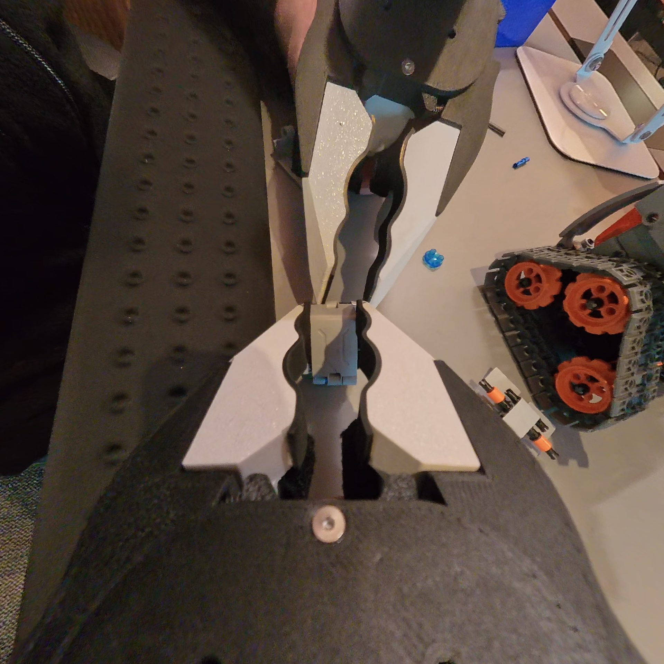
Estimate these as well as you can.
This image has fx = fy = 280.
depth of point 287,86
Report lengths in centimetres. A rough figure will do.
25
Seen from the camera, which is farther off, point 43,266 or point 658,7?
point 658,7
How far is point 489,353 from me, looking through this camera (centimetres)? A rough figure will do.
21
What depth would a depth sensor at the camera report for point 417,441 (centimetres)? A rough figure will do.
7
